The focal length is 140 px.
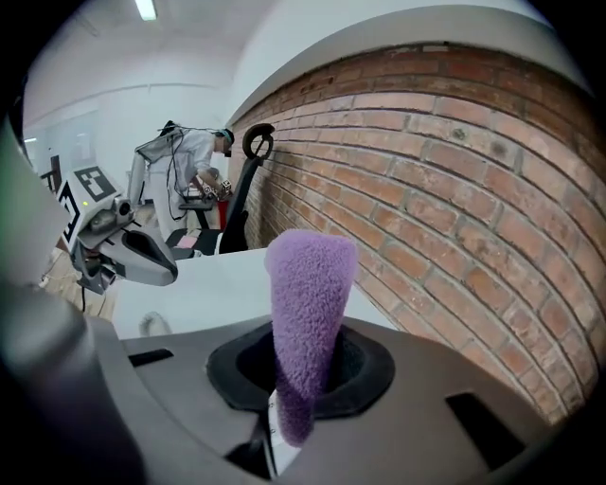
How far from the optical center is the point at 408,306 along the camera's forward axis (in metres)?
0.283

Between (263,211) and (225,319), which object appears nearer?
(225,319)

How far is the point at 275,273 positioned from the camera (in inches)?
2.61

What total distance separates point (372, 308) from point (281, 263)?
1.262 ft

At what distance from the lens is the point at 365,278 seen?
1.252ft

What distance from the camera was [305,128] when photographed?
0.512m

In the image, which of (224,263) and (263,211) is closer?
(224,263)

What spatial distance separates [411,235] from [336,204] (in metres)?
0.238

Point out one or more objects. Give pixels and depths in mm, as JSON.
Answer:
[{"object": "purple cloth", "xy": [308, 312], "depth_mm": 58}]

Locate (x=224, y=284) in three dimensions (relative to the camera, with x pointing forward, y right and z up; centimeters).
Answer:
(30.6, -18.8, -10.3)

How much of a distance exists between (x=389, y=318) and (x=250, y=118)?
178.8cm

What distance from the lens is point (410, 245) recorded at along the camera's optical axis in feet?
0.909

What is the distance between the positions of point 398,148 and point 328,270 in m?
0.370

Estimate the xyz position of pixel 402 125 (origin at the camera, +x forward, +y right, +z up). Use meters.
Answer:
(0.239, 0.230, 0.270)

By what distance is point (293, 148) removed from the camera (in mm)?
598

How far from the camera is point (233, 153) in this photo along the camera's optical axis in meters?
1.822

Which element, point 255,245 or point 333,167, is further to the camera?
point 255,245

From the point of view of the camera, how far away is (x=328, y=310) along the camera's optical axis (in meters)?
0.059
